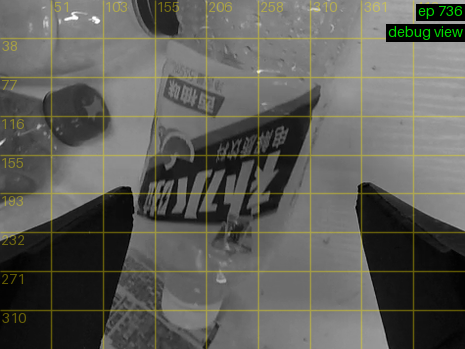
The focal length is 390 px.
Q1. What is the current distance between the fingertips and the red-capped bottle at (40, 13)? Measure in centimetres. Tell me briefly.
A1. approx 12.0 centimeters

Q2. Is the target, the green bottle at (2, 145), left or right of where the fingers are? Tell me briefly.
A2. Left, that's it.

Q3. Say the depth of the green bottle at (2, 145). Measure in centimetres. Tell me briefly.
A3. 19.9 centimeters from the camera.

